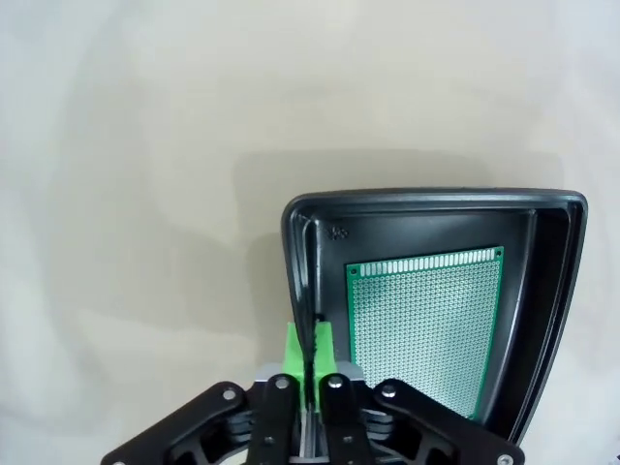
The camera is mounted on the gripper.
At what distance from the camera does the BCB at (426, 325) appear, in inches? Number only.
6.0
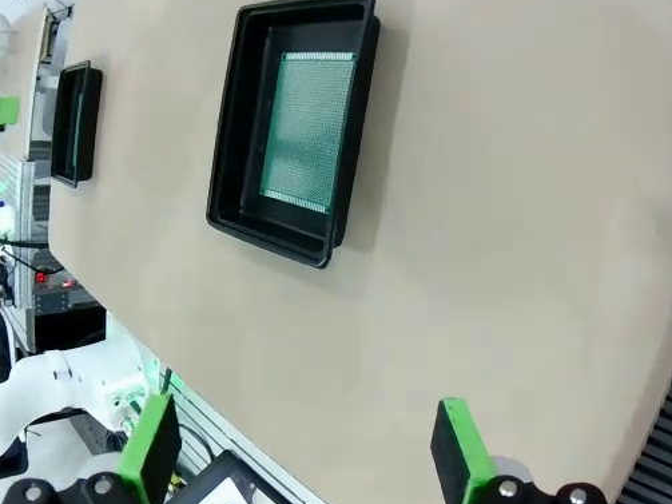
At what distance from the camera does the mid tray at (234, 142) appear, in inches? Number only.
15.2
